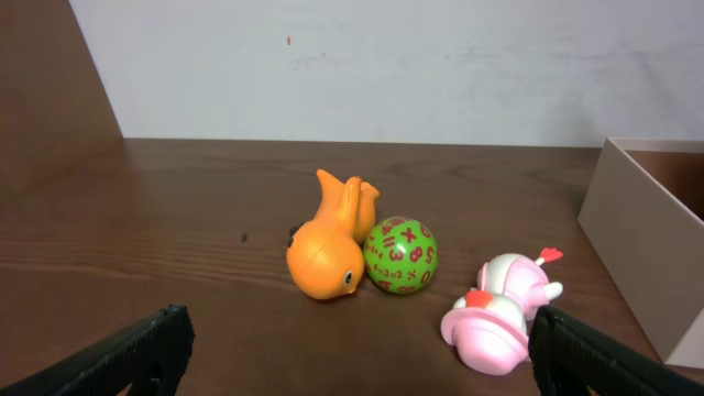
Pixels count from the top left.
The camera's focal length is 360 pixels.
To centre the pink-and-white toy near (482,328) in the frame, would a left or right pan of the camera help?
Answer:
right
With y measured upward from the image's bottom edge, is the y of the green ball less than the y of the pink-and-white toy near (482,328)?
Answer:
no
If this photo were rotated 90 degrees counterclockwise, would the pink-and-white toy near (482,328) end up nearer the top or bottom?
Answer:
top
